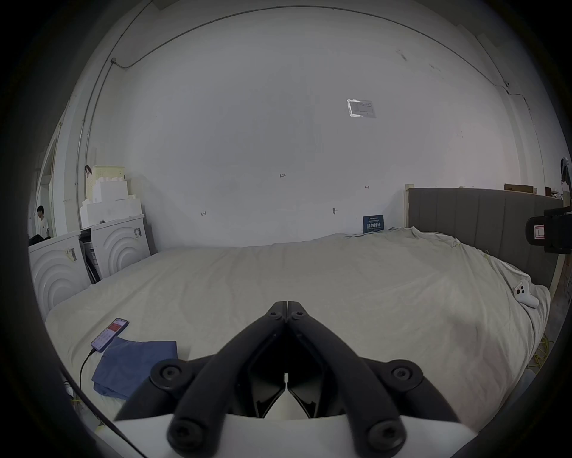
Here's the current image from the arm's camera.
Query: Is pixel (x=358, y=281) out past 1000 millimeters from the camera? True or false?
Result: false
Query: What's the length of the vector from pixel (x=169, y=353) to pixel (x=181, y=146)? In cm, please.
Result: Estimated: 143.9 centimeters.
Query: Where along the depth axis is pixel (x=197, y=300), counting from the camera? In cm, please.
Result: It's 48.8 centimeters away.
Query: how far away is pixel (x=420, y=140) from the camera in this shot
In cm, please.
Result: Depth: 101.3 centimeters.
